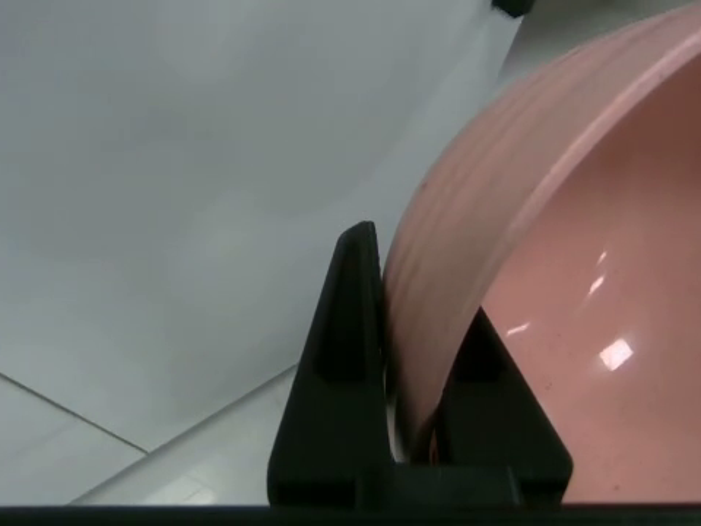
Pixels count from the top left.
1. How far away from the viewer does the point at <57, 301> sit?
23.7 centimeters or so.
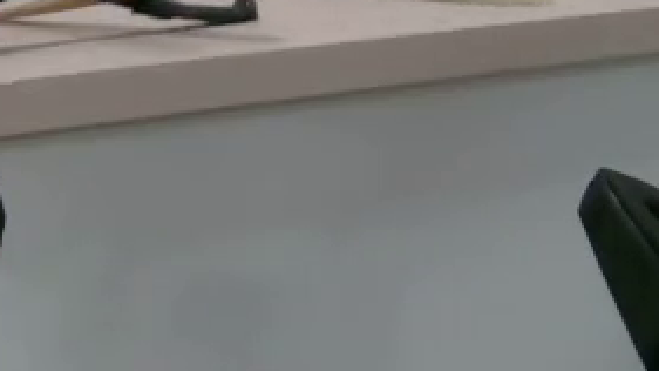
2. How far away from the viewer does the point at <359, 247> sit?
30.0 centimeters or so.
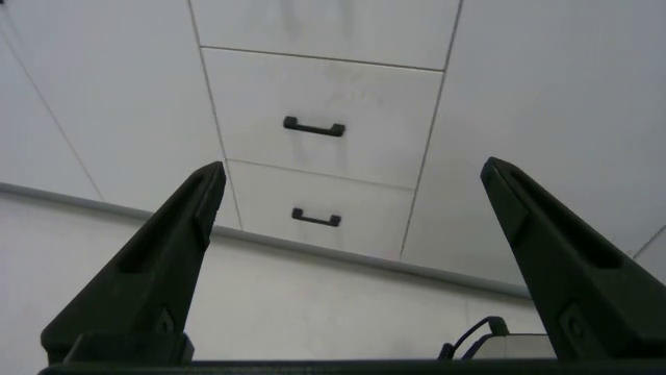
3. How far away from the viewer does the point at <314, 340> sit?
71.9 centimeters or so.
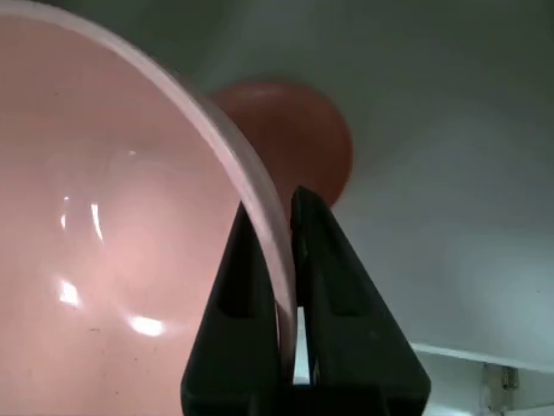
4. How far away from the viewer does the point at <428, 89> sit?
28.2 centimeters or so.
